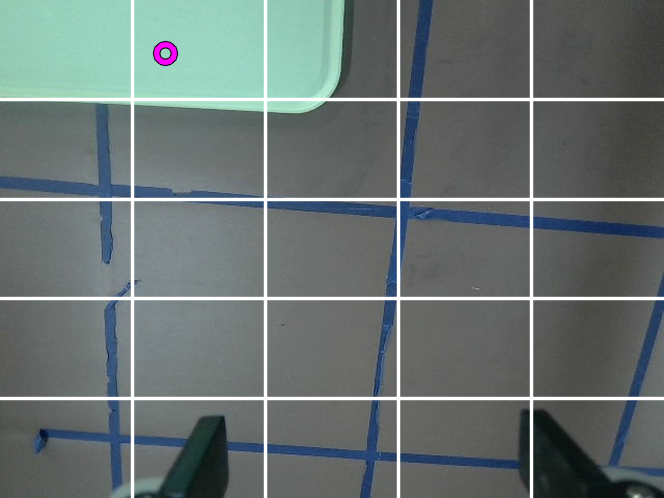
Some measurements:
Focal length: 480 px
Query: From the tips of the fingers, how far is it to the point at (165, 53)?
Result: 12.6 inches.
